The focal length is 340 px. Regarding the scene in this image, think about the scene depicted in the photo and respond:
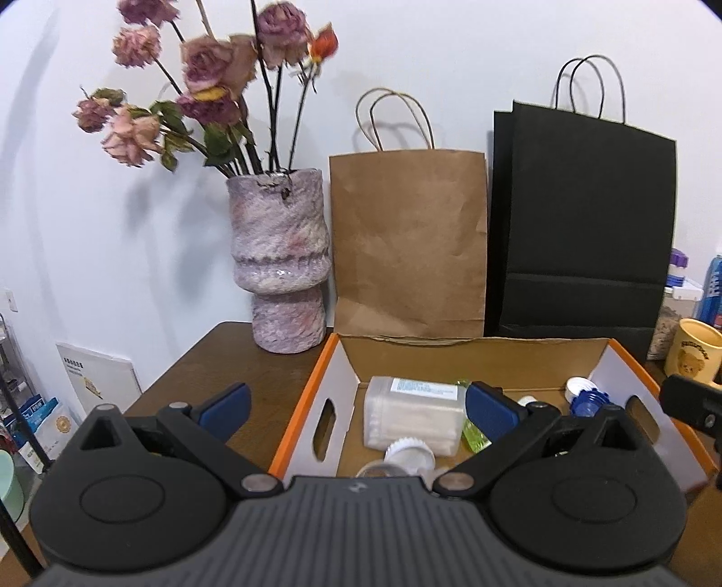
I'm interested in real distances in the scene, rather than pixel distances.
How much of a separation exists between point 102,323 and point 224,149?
63.0 cm

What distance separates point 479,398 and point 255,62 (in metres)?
0.34

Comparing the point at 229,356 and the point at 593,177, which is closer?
the point at 593,177

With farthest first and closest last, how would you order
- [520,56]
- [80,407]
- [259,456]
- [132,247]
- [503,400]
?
[80,407] → [132,247] → [520,56] → [259,456] → [503,400]

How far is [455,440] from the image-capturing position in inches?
10.26

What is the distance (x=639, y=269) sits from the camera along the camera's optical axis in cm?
32.2

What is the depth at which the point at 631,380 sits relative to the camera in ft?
0.85

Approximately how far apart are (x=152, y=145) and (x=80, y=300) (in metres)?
0.65

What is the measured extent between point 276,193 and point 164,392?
11.20 inches

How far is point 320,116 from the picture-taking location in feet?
1.43

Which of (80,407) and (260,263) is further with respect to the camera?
(80,407)

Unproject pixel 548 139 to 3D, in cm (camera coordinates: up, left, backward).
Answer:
(18.2, -21.2, -30.3)

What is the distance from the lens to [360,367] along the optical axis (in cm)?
37.2

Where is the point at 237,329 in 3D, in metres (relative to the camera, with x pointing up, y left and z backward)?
(-0.046, 0.201, -0.533)

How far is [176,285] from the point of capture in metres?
0.59

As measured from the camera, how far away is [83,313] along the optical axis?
2.241ft

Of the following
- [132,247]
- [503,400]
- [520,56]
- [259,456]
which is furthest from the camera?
[132,247]

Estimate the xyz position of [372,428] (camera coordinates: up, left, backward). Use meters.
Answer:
(-0.108, -0.011, -0.273)

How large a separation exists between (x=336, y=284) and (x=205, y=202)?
275 millimetres

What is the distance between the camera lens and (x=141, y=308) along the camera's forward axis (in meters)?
0.63

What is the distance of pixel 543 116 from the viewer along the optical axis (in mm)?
295

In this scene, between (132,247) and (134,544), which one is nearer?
(134,544)

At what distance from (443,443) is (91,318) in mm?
885
